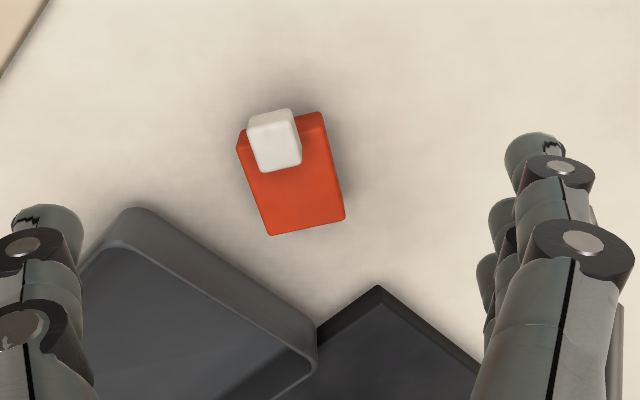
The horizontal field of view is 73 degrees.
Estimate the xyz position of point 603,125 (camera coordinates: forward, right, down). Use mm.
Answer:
(186, 121, -32)

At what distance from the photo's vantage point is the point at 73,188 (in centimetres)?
19.3

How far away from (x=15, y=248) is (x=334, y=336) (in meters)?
0.16

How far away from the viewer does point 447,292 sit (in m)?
0.23

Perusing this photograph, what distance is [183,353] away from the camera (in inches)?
9.77

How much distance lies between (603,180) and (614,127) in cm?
2.6

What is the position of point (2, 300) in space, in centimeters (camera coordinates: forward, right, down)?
(8.7, -6.4, 2.0)

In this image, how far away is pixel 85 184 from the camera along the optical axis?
7.56 inches

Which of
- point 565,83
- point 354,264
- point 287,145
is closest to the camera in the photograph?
point 287,145

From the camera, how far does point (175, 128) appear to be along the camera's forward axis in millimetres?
180

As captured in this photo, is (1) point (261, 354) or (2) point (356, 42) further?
(1) point (261, 354)

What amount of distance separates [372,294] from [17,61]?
184 millimetres

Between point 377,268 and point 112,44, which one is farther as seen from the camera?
point 377,268

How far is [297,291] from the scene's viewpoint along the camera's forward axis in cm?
23.0

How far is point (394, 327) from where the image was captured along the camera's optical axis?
0.23 m

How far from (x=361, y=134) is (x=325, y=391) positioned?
0.15m

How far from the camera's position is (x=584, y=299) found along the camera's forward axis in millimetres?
61

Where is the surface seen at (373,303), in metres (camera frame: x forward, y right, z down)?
(0.220, 0.027, 0.052)

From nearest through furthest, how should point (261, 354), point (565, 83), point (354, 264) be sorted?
point (565, 83) < point (354, 264) < point (261, 354)

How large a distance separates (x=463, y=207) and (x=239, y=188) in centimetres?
10.5

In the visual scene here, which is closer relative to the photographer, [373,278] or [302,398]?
[373,278]

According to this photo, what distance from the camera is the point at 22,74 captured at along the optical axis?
6.54 inches

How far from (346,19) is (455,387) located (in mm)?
212
